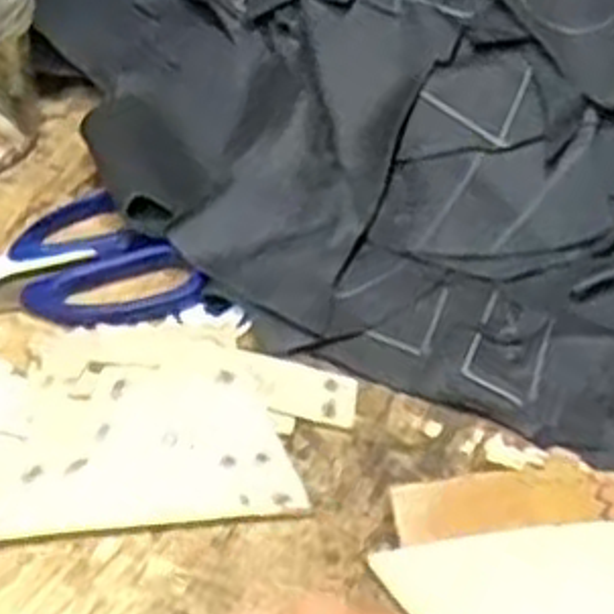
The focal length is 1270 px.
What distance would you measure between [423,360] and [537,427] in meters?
0.056

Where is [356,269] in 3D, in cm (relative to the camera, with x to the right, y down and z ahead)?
(2.2, -1.7, 56.3)

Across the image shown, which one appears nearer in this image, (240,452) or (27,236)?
(240,452)

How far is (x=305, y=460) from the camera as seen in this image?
50.1 cm

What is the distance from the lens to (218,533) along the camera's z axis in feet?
1.559

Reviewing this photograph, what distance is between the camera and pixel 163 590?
45.9 cm

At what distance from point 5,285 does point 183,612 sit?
181 mm

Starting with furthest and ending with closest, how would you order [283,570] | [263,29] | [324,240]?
[263,29]
[324,240]
[283,570]

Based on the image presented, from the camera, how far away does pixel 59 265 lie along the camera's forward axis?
0.565 metres

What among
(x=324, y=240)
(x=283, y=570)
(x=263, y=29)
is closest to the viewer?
(x=283, y=570)

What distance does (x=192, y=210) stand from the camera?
56.6 cm

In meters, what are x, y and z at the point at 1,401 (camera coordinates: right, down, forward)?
(-0.123, 0.038, 0.516)

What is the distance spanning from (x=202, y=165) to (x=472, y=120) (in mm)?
126

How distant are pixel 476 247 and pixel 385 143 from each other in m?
0.066

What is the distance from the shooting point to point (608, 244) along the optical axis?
56.3 cm

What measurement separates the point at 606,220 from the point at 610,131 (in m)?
0.044

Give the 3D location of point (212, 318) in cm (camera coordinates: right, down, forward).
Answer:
(-4.1, 0.5, 55.0)

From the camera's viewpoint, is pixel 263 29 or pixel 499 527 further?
pixel 263 29

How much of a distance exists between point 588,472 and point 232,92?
0.811 ft

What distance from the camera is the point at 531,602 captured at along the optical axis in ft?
1.489

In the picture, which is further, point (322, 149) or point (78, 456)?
point (322, 149)

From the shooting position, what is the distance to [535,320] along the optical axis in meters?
0.550

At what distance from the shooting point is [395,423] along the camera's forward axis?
51.5cm
